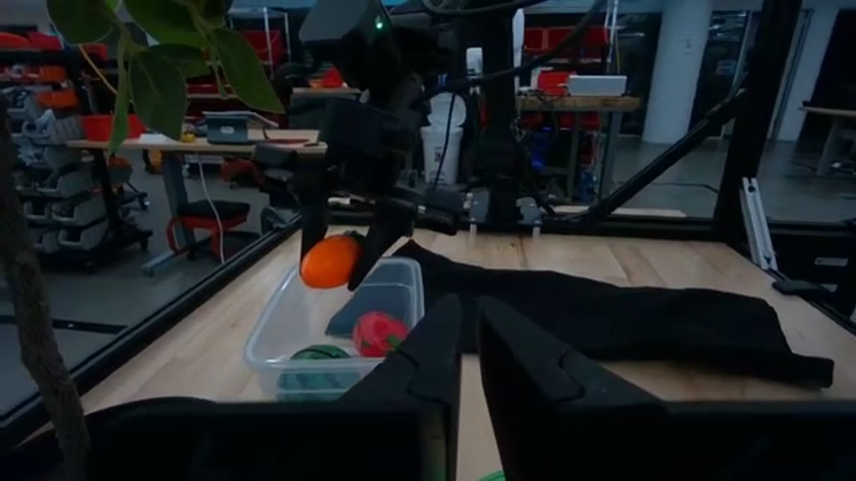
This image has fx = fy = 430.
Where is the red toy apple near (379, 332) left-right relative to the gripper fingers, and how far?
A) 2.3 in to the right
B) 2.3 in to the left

B

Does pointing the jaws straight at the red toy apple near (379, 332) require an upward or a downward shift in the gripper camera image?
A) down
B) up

A

